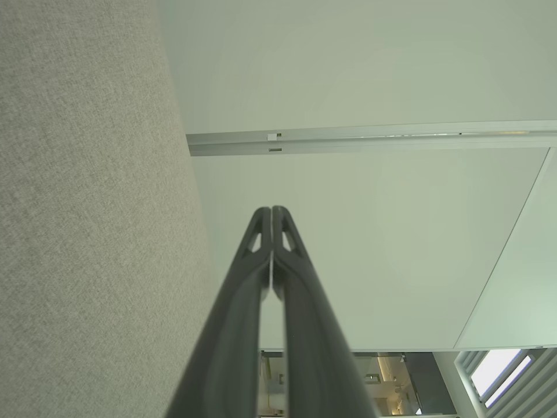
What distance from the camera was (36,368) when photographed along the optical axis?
15.4 centimetres

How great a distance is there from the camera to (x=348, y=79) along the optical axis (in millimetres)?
650

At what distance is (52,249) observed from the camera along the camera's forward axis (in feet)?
0.536

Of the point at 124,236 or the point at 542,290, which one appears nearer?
the point at 124,236

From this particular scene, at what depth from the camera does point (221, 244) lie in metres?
0.953

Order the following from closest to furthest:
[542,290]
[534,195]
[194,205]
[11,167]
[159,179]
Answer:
1. [11,167]
2. [159,179]
3. [194,205]
4. [534,195]
5. [542,290]

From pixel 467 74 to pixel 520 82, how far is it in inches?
4.95

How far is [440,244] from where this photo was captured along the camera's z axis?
35.61 inches

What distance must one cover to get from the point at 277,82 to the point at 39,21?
1.838 feet

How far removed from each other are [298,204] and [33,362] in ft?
2.424

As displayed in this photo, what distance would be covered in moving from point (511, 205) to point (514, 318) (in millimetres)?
538

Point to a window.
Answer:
[500,372]

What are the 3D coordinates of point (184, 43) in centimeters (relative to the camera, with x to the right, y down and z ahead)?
(-21.4, -37.7, 61.3)

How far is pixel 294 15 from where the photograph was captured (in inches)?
22.89

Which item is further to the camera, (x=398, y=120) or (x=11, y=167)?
(x=398, y=120)

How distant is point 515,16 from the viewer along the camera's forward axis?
561 millimetres

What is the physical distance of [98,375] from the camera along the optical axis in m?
0.205

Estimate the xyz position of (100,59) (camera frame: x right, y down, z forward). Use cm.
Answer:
(-13.7, -11.6, 20.2)
